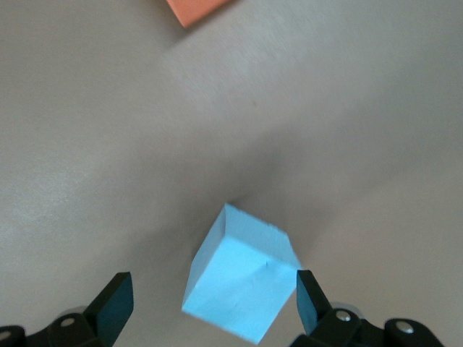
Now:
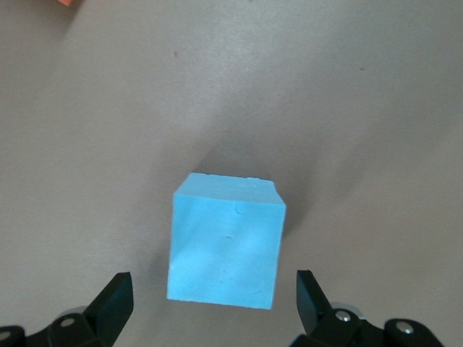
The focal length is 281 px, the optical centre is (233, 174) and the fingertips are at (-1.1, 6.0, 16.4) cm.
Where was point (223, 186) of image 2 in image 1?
[255, 233]
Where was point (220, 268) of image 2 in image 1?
[235, 299]
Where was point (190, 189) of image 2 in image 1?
[233, 231]
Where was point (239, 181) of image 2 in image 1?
[265, 230]
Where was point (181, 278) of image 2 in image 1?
[200, 297]
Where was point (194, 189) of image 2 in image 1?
[236, 231]
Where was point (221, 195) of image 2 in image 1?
[255, 243]
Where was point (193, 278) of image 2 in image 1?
[210, 300]
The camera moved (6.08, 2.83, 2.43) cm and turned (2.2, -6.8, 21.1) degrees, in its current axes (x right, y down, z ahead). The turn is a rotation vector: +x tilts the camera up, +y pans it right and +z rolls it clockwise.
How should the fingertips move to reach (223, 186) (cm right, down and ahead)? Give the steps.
In image 1: (255, 233)
Lens distortion: small
Without the rotation = (255, 233) rotated by (-2.2, 6.8, -21.1) degrees = (311, 227)
Parallax in x = 311 - 223 = 88 px
Pixels from centre = 311 - 233 = 78 px
Depth = (focal length * move right - pixels from centre * move ahead) / parallax = (281 * 6.08 - 78 * 2.43) / 88 = (1708.48 - 189.54) / 88 = 1518.94 / 88 = 17.3 cm
Right of the camera = (x - centre x) * depth / focal length = (223 - 233) * 17.3 / 281 = -0.6 cm
Down from the camera = (y - centre y) * depth / focal length = (186 - 174) * 17.3 / 281 = 0.7 cm
From the fingertips = (right, down, depth) - fingertips = (-0.6, 0.7, 17.3) - (-1.1, 6.0, 16.4) = (0.5, -5.3, 0.9) cm
Between the fingers? no
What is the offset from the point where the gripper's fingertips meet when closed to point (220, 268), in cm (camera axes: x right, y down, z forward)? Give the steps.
In image 1: (235, 299)
Lens distortion: small
Without the rotation = (235, 299) rotated by (-2.2, 6.8, -21.1) degrees = (317, 299)
Parallax in x = 317 - 220 = 97 px
Pixels from centre = 317 - 233 = 84 px
Depth = (focal length * move right - pixels from centre * move ahead) / parallax = (281 * 6.08 - 84 * 2.43) / 97 = (1708.48 - 204.12) / 97 = 1504.36 / 97 = 15.5 cm
Right of the camera = (x - centre x) * depth / focal length = (220 - 233) * 15.5 / 281 = -0.7 cm
Down from the camera = (y - centre y) * depth / focal length = (268 - 174) * 15.5 / 281 = 5.2 cm
From the fingertips = (right, down, depth) - fingertips = (-0.7, 5.2, 15.5) - (-1.1, 6.0, 16.4) = (0.4, -0.8, -0.9) cm
Between the fingers? yes
